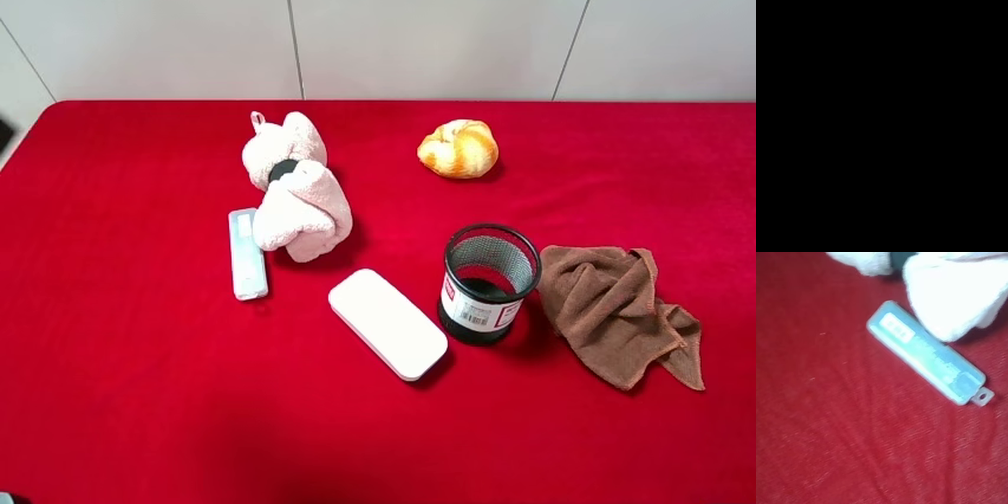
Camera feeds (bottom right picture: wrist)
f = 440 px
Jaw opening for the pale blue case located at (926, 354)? 3.7 cm
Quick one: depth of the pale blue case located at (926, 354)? 42.3 cm
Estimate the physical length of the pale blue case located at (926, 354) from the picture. 14.3 cm
